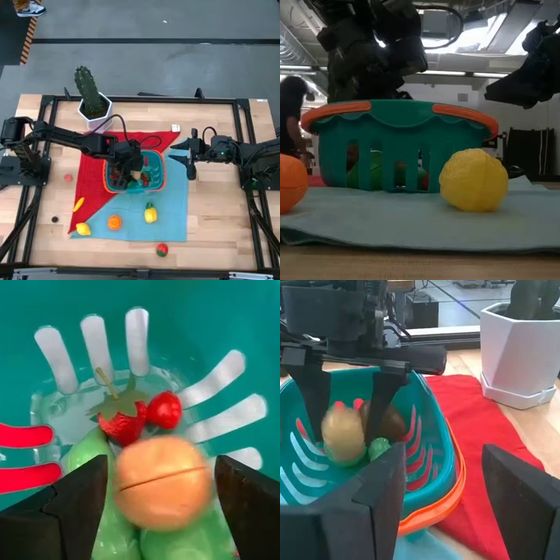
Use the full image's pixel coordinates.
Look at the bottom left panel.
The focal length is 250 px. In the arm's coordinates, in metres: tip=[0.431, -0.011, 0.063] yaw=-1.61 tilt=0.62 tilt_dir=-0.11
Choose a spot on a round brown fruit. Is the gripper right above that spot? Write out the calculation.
Round brown fruit: pixel (162, 483)
Going straight down, the gripper lands at: (163, 466)
Error right in the picture: about -0.001 m
Error up in the picture: about -0.007 m
Picture right, in the arm's axes = (cos(yaw), sin(yaw)) = (cos(-1.61), sin(-1.61)) = (-0.039, -0.999)
Picture up, in the arm's axes = (-sin(yaw), cos(yaw)) = (0.999, -0.039)
Move = error right * picture right + error up * picture up = -0.001 * (-0.039, -0.999) + (-0.007) * (0.999, -0.039) = (-0.007, 0.001) m
Target = tip + move = (0.431, -0.011) + (-0.007, 0.001) = (0.424, -0.010) m
Length of the move = sqrt((-0.007)^2 + 0.001^2) = 0.007 m
Lined up (within 0.02 m)? 0.007 < 0.02, so yes
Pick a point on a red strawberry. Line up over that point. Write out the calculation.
Red strawberry: pixel (121, 425)
Going straight down, the gripper lands at: (163, 466)
Error right in the picture: about -0.019 m
Error up in the picture: about 0.026 m
Picture right, in the arm's axes = (cos(yaw), sin(yaw)) = (cos(-1.61), sin(-1.61)) = (-0.039, -0.999)
Picture up, in the arm's axes = (-sin(yaw), cos(yaw)) = (0.999, -0.039)
Move = error right * picture right + error up * picture up = -0.019 * (-0.039, -0.999) + 0.026 * (0.999, -0.039) = (0.027, 0.018) m
Target = tip + move = (0.431, -0.011) + (0.027, 0.018) = (0.458, 0.007) m
Length of the move = sqrt(0.027^2 + 0.018^2) = 0.032 m
Lined up already (within 0.02 m)? 0.032 >= 0.02, so no
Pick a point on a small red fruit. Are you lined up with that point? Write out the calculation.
Small red fruit: pixel (162, 410)
Going straight down, the gripper lands at: (163, 466)
Error right in the picture: about 0.006 m
Error up in the picture: about 0.040 m
Picture right, in the arm's axes = (cos(yaw), sin(yaw)) = (cos(-1.61), sin(-1.61)) = (-0.039, -0.999)
Picture up, in the arm's axes = (-sin(yaw), cos(yaw)) = (0.999, -0.039)
Move = error right * picture right + error up * picture up = 0.006 * (-0.039, -0.999) + 0.040 * (0.999, -0.039) = (0.040, -0.008) m
Target = tip + move = (0.431, -0.011) + (0.040, -0.008) = (0.471, -0.019) m
Length of the move = sqrt(0.040^2 + (-0.008)^2) = 0.041 m
Lined up (within 0.02 m)? 0.041 >= 0.02, so no
